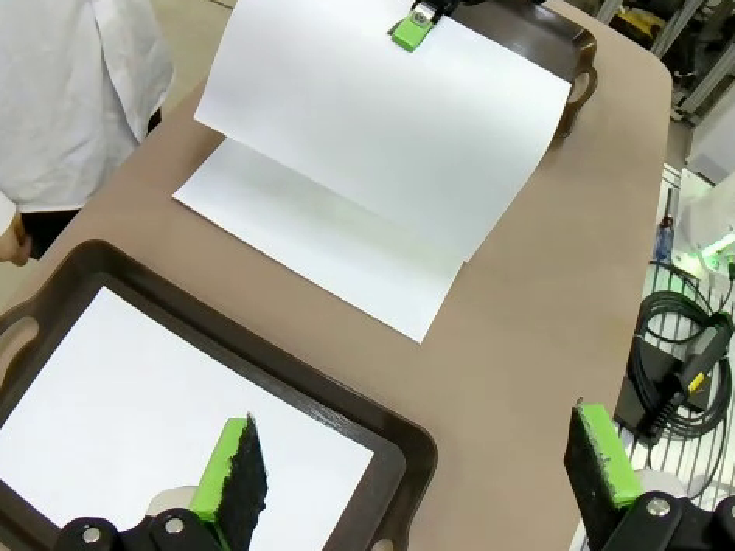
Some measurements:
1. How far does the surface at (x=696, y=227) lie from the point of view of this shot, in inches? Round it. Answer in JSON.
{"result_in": 33}
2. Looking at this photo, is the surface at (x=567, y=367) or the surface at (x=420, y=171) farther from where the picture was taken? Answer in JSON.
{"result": "surface at (x=567, y=367)"}
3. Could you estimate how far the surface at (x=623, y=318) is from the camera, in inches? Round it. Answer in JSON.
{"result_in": 24}
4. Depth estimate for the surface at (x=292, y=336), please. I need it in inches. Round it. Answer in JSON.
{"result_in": 21}
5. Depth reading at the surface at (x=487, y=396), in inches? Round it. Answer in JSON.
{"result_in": 21}
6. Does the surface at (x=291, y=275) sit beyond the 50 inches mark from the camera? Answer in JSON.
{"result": false}
